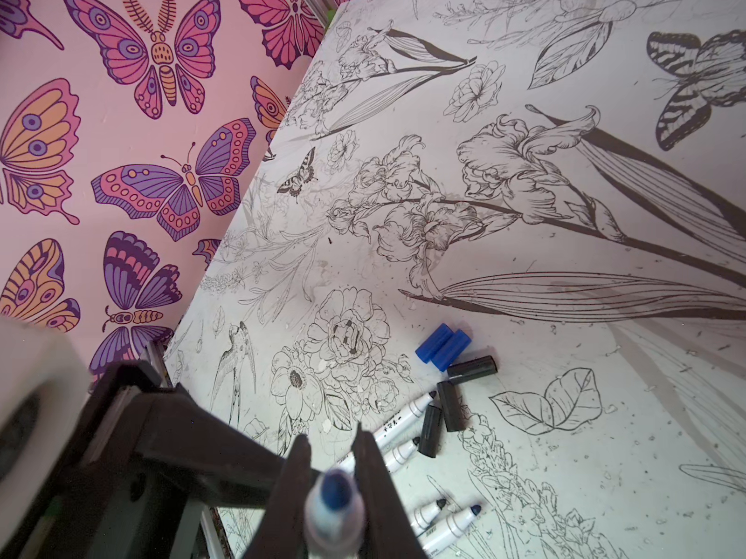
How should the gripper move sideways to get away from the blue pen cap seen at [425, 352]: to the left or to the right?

left

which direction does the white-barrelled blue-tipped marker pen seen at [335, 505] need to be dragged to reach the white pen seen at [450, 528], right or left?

right

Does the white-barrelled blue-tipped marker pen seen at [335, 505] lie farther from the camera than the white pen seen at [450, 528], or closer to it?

closer

